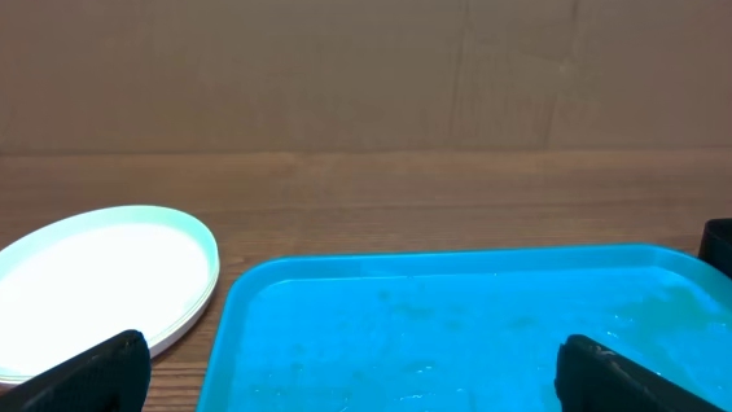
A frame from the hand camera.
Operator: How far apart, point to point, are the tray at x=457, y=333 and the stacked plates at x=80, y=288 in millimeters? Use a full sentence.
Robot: The real-world distance between the tray at x=457, y=333 and the stacked plates at x=80, y=288 is approximately 307 millimeters.
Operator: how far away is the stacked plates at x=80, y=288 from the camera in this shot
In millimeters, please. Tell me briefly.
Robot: The depth of the stacked plates at x=80, y=288 is 340 millimeters.
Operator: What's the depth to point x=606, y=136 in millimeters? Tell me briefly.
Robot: Point x=606, y=136 appears at a camera distance of 637 millimeters.
